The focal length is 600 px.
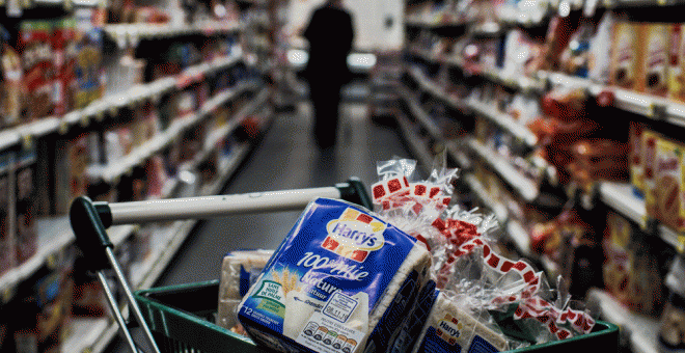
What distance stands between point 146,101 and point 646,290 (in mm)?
2942

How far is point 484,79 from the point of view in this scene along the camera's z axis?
17.5ft

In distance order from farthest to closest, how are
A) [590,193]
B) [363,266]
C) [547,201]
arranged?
1. [547,201]
2. [590,193]
3. [363,266]

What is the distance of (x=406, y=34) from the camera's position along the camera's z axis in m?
10.0

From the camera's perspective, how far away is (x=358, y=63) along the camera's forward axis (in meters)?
13.1

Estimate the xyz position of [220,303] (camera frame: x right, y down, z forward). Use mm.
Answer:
(-219, 229, 1084)

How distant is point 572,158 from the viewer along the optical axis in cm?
287

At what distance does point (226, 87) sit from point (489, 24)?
10.8 ft

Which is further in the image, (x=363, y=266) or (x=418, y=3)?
(x=418, y=3)

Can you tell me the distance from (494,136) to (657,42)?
2.50 metres

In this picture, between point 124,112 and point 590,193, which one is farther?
point 124,112

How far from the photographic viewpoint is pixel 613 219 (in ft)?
8.48

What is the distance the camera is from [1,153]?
2.10 m

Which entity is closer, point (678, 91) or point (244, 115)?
point (678, 91)

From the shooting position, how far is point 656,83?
7.36ft

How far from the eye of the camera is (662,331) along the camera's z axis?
2061 mm

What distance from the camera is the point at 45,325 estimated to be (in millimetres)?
2277

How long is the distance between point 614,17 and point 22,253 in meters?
2.57

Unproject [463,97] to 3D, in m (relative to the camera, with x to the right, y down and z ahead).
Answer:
(1.15, -0.76, 5.74)

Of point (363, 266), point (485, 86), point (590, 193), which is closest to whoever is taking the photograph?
point (363, 266)

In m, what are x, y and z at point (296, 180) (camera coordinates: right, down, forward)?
(-0.47, 0.04, 6.07)

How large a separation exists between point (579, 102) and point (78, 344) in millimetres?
2453

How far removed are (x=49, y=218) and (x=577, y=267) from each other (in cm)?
235
